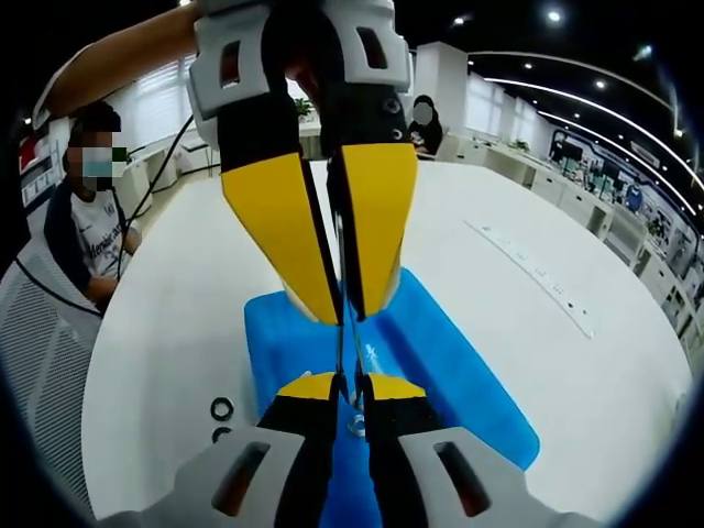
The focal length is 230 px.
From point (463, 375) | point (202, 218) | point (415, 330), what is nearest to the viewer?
point (463, 375)

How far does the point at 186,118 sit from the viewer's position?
8.754ft

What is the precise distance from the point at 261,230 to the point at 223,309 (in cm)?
18.4

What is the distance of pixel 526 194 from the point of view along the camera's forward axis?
0.629 metres

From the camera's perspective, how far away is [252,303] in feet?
0.454

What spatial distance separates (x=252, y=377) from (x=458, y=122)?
15.855 ft

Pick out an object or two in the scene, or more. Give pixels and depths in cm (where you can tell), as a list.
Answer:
- seated person (87,231)
- container (463,385): 12.0 cm

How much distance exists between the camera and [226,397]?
13.1cm

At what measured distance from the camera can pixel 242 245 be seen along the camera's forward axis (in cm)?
27.9

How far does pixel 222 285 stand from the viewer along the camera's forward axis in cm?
22.1

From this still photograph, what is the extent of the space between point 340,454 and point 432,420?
0.278 ft

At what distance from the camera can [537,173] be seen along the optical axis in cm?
172.9

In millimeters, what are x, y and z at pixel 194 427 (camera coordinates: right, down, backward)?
(-113, 112, -106)

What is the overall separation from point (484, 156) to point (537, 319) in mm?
3029

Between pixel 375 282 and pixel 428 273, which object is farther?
pixel 428 273

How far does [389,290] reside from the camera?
6.4 centimetres

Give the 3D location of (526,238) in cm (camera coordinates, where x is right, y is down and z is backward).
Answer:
(32.4, -5.9, -35.1)

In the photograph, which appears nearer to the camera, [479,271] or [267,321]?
[267,321]
